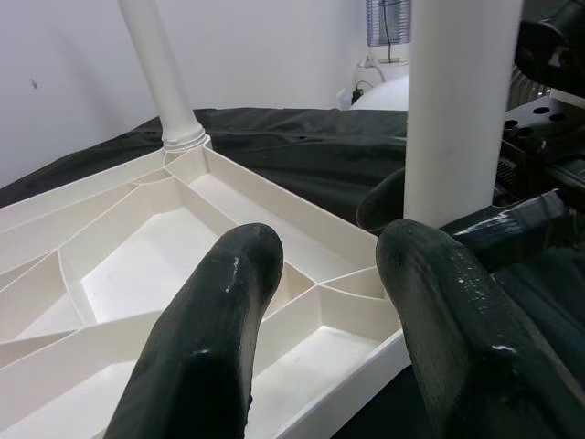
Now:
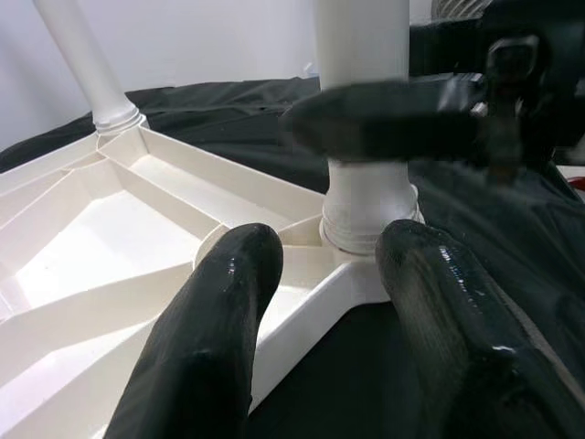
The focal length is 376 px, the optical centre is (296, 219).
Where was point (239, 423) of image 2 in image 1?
on the gripper
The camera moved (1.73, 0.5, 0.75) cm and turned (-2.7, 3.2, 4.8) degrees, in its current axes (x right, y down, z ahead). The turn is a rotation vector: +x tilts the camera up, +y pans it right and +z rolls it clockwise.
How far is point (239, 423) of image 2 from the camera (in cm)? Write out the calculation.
Same point in image 1: it moves with the camera, so can't triangulate
Depth by eye ≈ 6.4 cm
